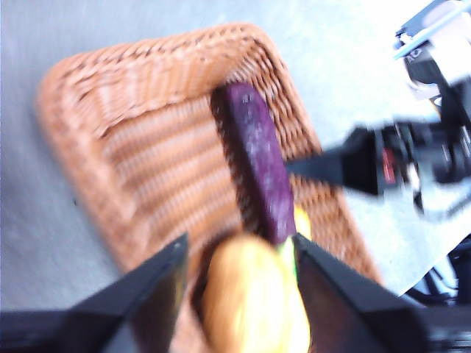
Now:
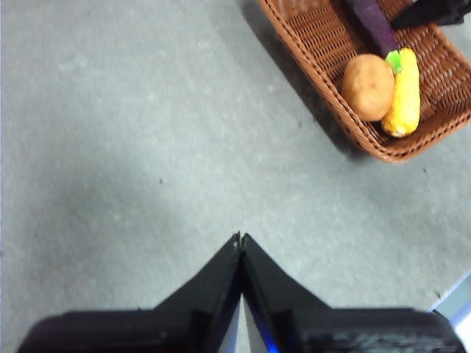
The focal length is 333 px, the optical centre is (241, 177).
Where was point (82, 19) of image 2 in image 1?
out of view
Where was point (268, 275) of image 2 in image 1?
on the gripper
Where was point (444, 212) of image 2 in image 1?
hidden
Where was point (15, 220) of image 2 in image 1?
out of view
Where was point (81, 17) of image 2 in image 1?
out of view
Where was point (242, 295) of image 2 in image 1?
on the gripper
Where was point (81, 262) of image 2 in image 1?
out of view
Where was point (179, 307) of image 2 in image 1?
on the gripper
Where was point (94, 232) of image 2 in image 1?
out of view
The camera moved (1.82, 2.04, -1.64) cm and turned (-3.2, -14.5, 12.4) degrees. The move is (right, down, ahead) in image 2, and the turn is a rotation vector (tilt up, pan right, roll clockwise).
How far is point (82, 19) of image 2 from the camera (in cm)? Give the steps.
In image 1: out of view, so can't triangulate
Depth ~ 40.8 cm
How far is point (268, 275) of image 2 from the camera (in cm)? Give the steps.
In image 1: it moves with the camera, so can't triangulate
Depth ~ 9.5 cm
